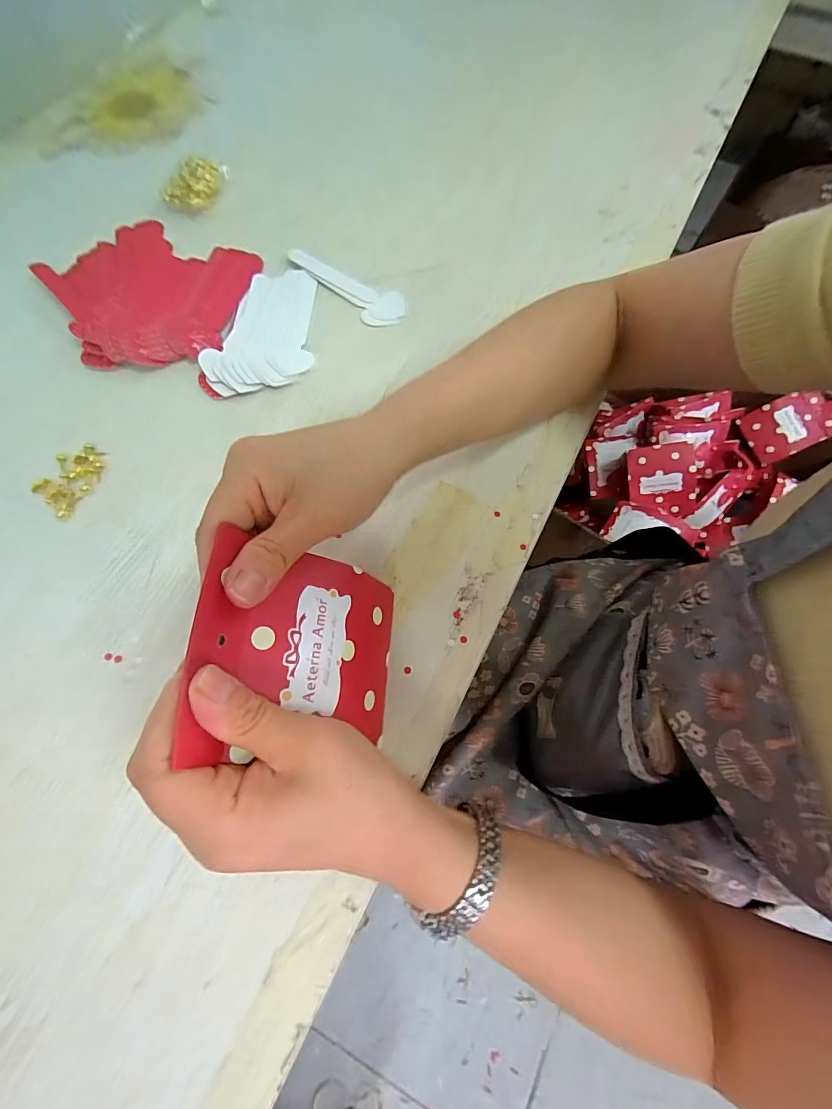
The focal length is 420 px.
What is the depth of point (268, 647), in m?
0.20
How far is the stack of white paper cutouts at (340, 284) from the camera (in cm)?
38.5
